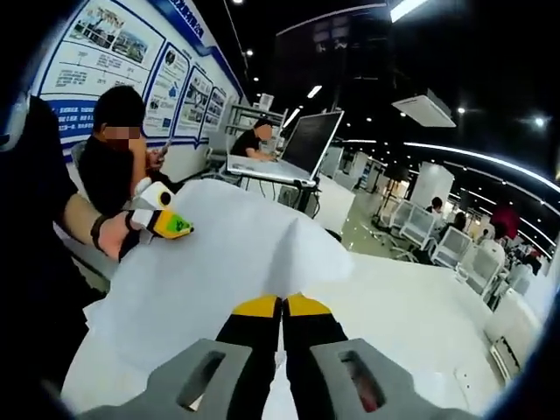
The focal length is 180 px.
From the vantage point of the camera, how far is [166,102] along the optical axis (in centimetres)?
156.4

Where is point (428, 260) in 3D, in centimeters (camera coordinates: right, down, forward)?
(218.3, 70.1, 201.5)

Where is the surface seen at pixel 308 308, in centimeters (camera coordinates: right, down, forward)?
(1.5, 5.2, 9.0)

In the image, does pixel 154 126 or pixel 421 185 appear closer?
pixel 154 126

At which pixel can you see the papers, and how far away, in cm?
[210,271], 16.2 cm

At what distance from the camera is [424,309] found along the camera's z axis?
30.3 cm

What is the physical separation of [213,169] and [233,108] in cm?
182.8

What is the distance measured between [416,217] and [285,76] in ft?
12.70

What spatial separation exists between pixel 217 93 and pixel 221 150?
1224 mm

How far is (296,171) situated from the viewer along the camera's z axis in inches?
24.34

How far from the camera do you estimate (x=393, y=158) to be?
4641 millimetres

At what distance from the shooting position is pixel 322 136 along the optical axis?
537 millimetres

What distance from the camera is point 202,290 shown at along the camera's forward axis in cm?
15.1

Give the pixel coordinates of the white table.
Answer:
[411, 315]

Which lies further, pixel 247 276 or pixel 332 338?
pixel 247 276

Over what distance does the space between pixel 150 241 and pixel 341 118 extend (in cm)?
55.1

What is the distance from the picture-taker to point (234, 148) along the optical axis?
7.458 feet

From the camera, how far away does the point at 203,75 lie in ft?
6.83

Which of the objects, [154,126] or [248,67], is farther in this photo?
[248,67]
